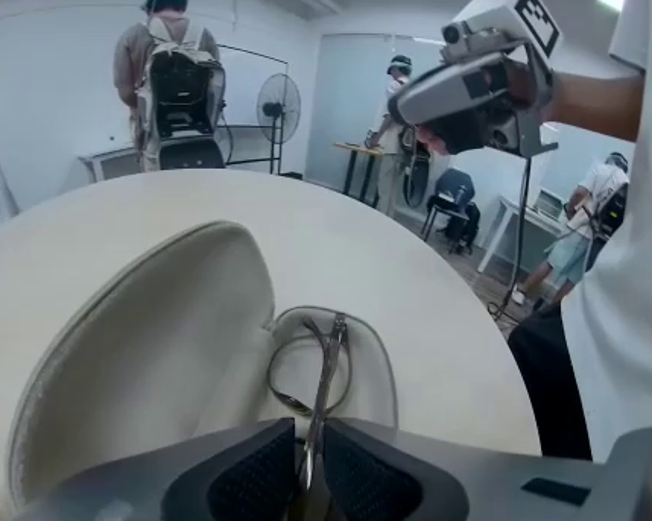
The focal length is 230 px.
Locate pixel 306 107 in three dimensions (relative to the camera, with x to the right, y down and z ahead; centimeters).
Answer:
(-26.1, -240.3, 336.9)

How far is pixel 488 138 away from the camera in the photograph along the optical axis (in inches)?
8.21

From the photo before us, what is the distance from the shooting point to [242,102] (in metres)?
2.402

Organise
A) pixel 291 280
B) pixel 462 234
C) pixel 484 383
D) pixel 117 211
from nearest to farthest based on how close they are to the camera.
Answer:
pixel 484 383 < pixel 291 280 < pixel 117 211 < pixel 462 234

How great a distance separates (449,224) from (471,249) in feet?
1.368

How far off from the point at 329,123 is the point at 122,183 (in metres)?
3.578

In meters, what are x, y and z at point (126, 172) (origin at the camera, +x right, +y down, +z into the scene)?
(-1.941, -0.989, 1.826)

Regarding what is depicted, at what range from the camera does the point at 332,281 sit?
242 mm

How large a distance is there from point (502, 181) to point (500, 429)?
3276 millimetres

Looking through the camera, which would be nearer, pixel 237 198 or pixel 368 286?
pixel 368 286

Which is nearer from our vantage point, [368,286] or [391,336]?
[391,336]

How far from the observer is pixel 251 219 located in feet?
1.131

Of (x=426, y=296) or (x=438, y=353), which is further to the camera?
(x=426, y=296)

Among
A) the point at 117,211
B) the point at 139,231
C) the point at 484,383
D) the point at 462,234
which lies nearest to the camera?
the point at 484,383

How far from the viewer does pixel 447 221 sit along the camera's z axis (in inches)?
111.58

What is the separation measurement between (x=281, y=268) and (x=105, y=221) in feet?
1.071

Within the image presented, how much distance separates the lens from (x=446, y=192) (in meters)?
2.353

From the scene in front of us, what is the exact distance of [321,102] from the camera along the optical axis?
3.362m

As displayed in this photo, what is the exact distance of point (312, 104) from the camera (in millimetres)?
3418

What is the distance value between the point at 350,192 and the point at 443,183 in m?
1.426

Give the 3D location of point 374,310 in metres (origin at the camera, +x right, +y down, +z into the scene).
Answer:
(0.047, 0.047, 0.215)

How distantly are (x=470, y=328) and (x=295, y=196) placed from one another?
384 mm

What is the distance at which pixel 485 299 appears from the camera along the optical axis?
1802mm
